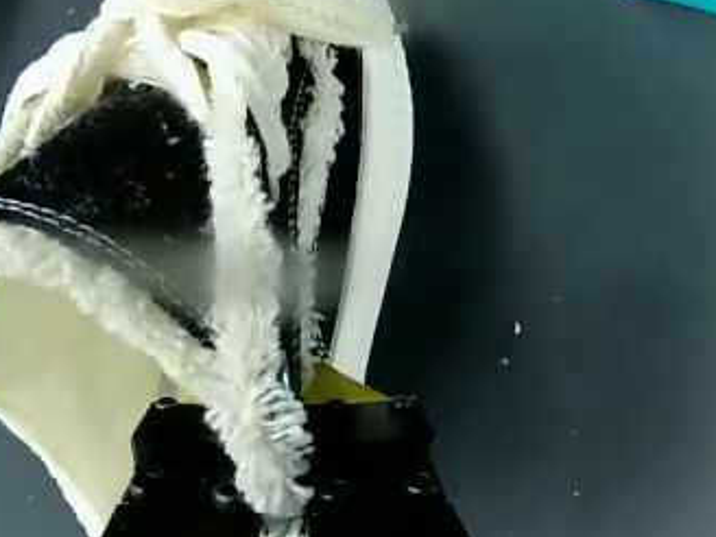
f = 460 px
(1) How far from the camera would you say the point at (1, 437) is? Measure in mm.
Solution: 175 millimetres
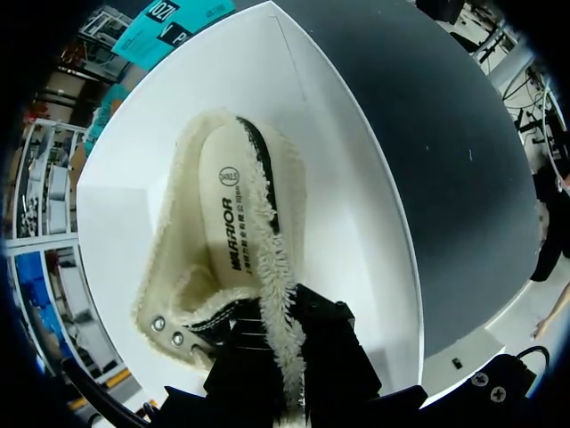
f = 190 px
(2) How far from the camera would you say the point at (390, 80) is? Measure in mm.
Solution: 167 millimetres
